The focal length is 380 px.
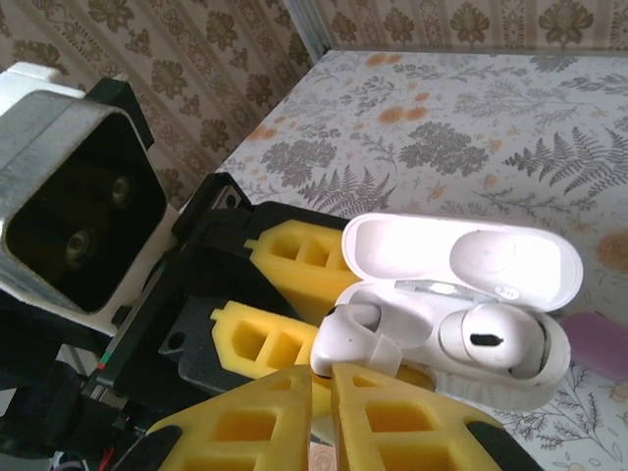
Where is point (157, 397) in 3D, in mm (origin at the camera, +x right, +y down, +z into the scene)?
(-50, 51, 120)

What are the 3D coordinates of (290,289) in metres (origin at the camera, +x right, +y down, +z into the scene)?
(-0.009, 0.019, 0.130)

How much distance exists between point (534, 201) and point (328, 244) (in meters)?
0.370

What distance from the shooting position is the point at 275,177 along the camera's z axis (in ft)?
2.109

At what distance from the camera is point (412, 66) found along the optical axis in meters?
0.656

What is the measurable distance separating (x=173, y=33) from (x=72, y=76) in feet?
0.609

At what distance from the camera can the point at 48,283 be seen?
85 mm

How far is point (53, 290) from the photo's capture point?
88 millimetres

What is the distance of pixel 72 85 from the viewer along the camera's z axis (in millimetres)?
600

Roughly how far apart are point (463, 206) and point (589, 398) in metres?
0.226

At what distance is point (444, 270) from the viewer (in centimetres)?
10.1

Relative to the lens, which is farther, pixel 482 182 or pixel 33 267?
pixel 482 182

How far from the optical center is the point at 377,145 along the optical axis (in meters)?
0.578

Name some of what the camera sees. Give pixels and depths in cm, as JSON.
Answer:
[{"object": "white earbud", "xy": [348, 339], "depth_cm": 9.5}]

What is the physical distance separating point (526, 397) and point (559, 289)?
0.029 meters

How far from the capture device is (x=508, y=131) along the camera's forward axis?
1.587 feet

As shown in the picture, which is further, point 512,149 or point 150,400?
point 512,149

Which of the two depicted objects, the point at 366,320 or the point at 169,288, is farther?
the point at 169,288
